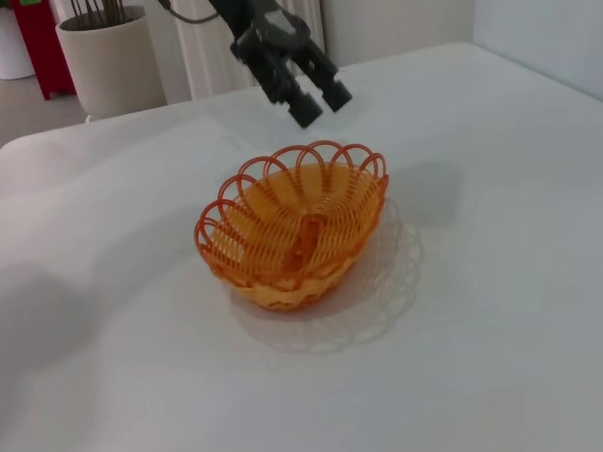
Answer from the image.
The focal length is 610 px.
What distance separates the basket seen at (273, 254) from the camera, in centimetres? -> 41.1 cm from the camera.
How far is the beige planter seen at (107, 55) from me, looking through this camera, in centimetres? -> Close to 173.7 cm.
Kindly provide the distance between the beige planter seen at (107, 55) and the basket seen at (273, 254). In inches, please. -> Roughly 59.5 in in a straight line.
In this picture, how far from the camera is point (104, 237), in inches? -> Roughly 19.1 in.
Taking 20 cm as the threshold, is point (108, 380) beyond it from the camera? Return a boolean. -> true
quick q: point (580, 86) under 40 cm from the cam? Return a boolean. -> false
